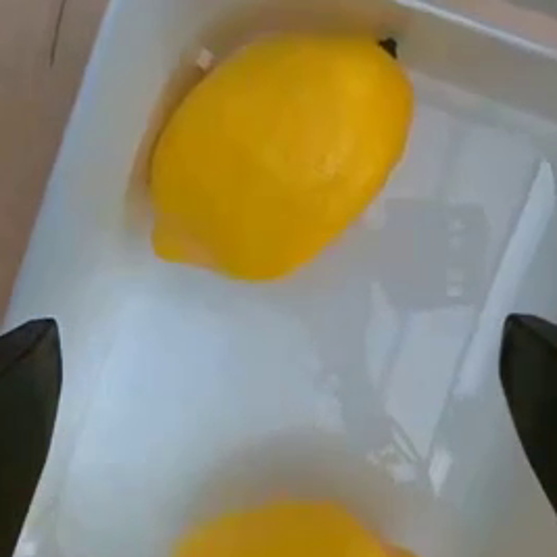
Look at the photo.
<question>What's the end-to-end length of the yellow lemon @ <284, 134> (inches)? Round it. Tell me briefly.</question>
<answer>The estimated length of the yellow lemon @ <284, 134> is 3 in.</answer>
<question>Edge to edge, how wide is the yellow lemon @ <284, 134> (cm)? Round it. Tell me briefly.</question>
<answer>The width of the yellow lemon @ <284, 134> is 4 cm.</answer>
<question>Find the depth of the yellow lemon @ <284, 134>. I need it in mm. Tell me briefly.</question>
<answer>The distance between the lens and the yellow lemon @ <284, 134> is 140 mm.</answer>
